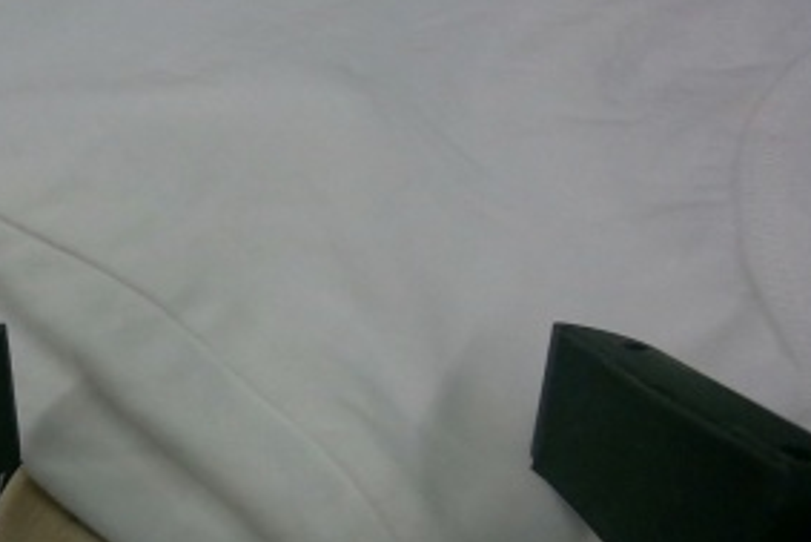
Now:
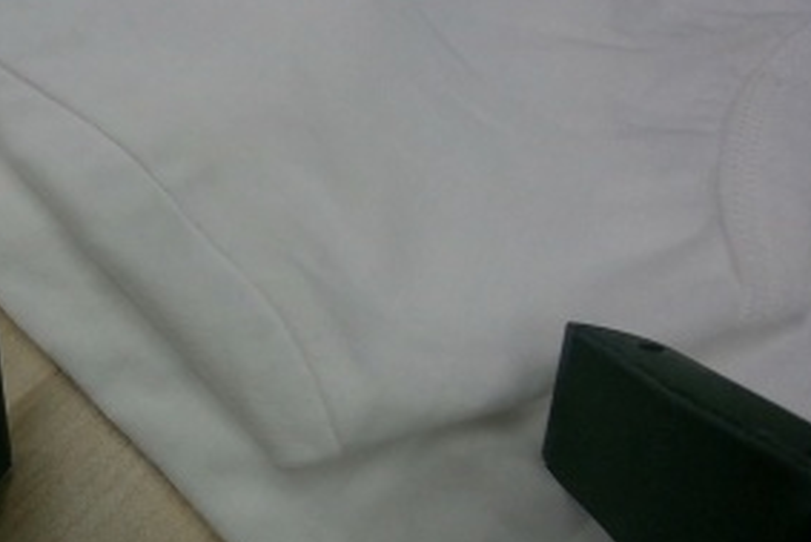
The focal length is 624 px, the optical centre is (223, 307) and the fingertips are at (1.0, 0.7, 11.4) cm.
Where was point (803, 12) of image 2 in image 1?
[778, 63]
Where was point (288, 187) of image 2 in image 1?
[319, 311]
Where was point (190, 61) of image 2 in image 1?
[198, 192]
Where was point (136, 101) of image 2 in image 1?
[150, 243]
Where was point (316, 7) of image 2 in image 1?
[313, 117]
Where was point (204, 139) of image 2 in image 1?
[227, 273]
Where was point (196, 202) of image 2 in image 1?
[231, 347]
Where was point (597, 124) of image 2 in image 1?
[611, 207]
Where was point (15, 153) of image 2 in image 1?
[35, 315]
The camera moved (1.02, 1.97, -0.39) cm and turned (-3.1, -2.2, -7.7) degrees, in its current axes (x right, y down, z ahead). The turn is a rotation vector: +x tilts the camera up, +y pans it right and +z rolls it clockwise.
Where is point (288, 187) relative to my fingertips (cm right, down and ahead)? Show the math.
Same point in image 1: (319, 311)
Lens distortion: small
Corrected for the turn = (319, 311) rotated by (3.1, 2.2, 7.7) degrees = (345, 292)
Shift in y = 292 - 187 = 105 px
Pixels from centre = 292 - 307 = -15 px
Depth = (focal length · move down - pixels from centre · move ahead) / shift = (624 · 1.97 - (-15) · (-0.39)) / 105 = (1229.28 - 5.85) / 105 = 1223.43 / 105 = 11.7 cm
Right of the camera = (x - centre x) · depth / focal length = (288 - 223) · 11.7 / 624 = 1.2 cm
Down from the camera = (y - centre y) · depth / focal length = (187 - 307) · 11.7 / 624 = -2.2 cm
Offset = (right, down, depth) - fingertips = (1.2, -2.2, 11.7) - (1.0, 0.7, 11.4) = (0.2, -2.9, 0.3) cm
Is that point where the fingertips would close? no
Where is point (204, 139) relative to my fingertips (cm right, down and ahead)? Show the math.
Same point in image 1: (227, 273)
Lens distortion: small
Corrected for the turn = (227, 273) rotated by (3.1, 2.2, 7.7) degrees = (258, 242)
Shift in y = 242 - 139 = 103 px
Pixels from centre = 242 - 307 = -65 px
Depth = (focal length · move down - pixels from centre · move ahead) / shift = (624 · 1.97 - (-65) · (-0.39)) / 103 = (1229.28 - 25.35) / 103 = 1203.93 / 103 = 11.7 cm
Right of the camera = (x - centre x) · depth / focal length = (204 - 223) · 11.7 / 624 = -0.4 cm
Down from the camera = (y - centre y) · depth / focal length = (139 - 307) · 11.7 / 624 = -3.1 cm
Offset = (right, down, depth) - fingertips = (-0.4, -3.1, 11.7) - (1.0, 0.7, 11.4) = (-1.4, -3.8, 0.3) cm
Is that point where the fingertips would close? no
